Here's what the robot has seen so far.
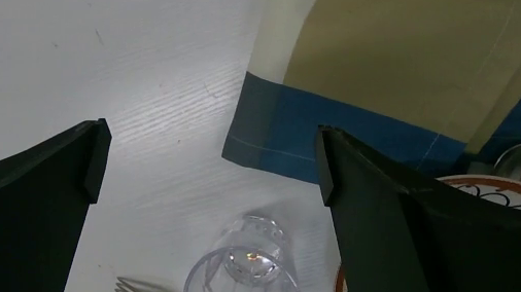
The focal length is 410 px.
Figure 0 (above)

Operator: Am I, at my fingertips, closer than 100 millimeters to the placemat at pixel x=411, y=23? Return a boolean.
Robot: False
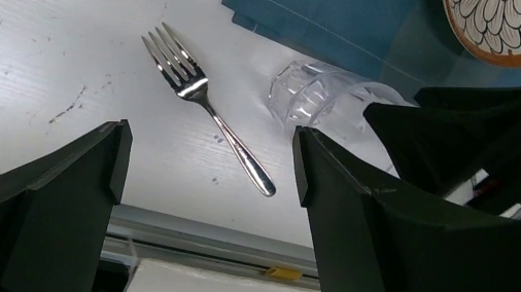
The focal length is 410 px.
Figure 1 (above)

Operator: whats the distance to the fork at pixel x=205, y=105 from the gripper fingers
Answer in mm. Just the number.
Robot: 175
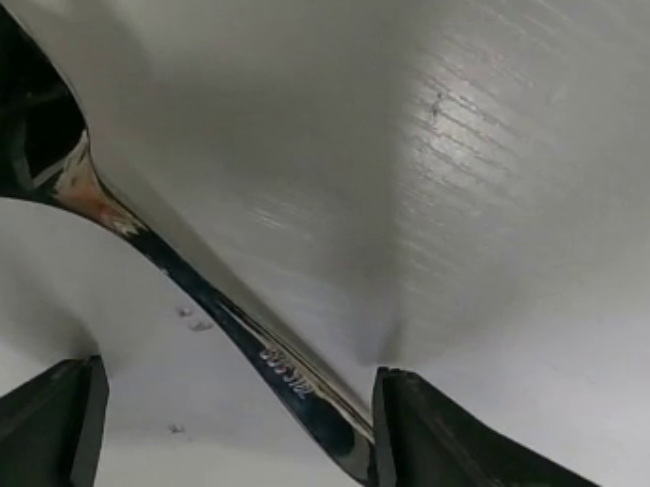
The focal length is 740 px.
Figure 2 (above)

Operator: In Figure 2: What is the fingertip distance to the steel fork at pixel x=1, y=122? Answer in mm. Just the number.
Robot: 77
